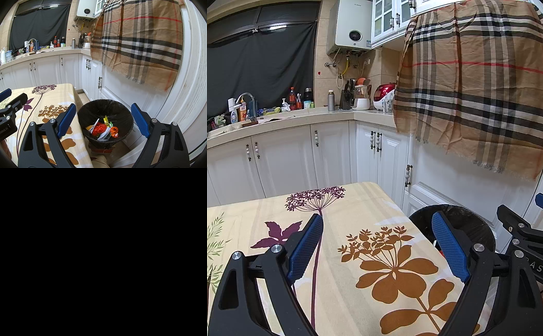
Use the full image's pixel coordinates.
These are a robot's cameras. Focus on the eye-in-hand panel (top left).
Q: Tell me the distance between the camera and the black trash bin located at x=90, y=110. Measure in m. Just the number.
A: 0.434
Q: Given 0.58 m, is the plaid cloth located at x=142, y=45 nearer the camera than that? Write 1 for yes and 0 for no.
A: 1
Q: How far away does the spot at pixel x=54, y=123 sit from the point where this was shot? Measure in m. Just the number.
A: 0.064
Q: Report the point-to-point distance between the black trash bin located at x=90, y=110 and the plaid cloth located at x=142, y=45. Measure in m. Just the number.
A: 0.423
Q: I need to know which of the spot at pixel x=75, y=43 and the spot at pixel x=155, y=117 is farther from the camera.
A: spot at pixel x=75, y=43
